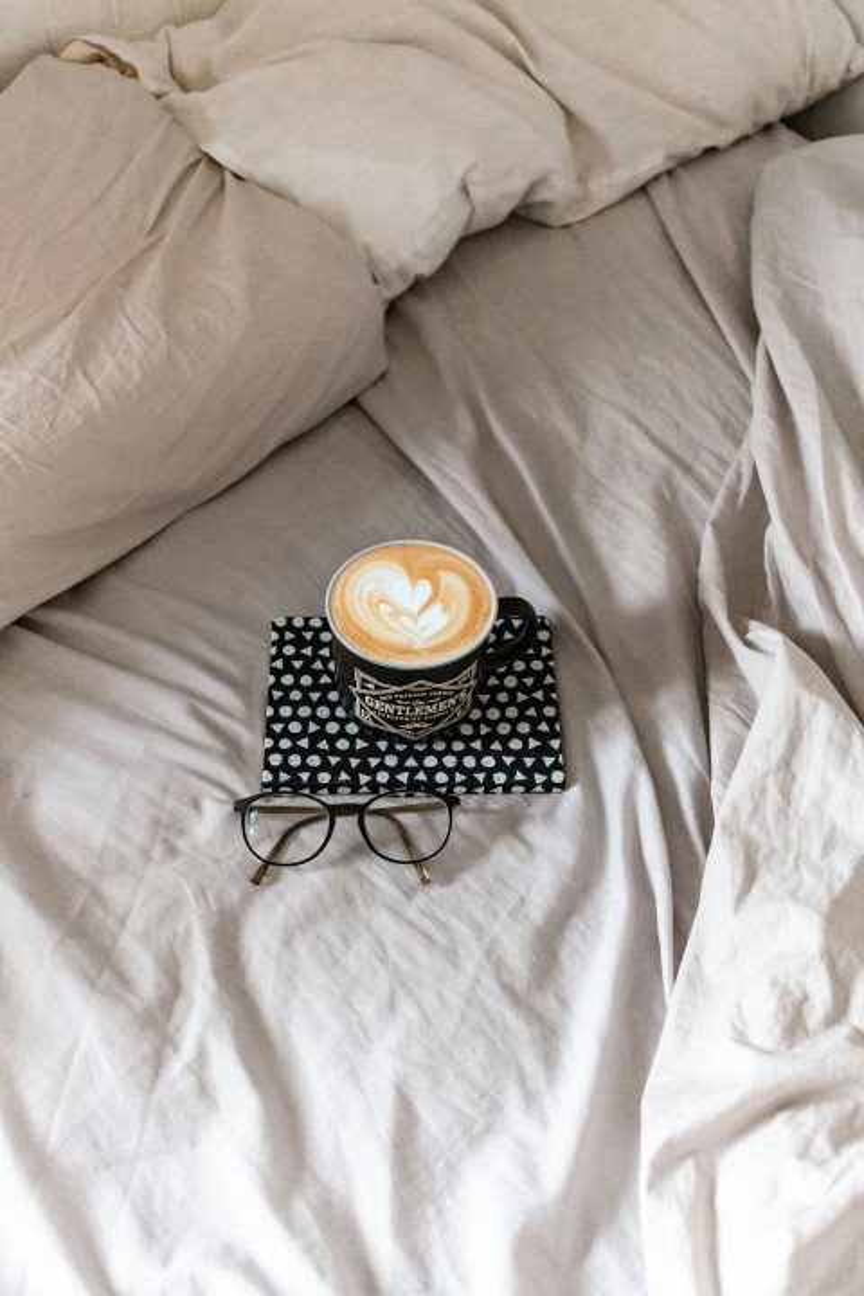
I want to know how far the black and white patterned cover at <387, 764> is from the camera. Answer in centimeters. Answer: 120.0 centimeters
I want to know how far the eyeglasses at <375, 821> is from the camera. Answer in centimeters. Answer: 118.1 centimeters
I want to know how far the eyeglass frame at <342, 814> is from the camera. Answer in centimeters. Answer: 117.2 centimeters
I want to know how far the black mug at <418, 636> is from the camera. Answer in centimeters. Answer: 118.4 centimeters
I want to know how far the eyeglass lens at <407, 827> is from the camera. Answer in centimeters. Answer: 117.9 centimeters
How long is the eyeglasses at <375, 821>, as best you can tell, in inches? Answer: 5.1 inches
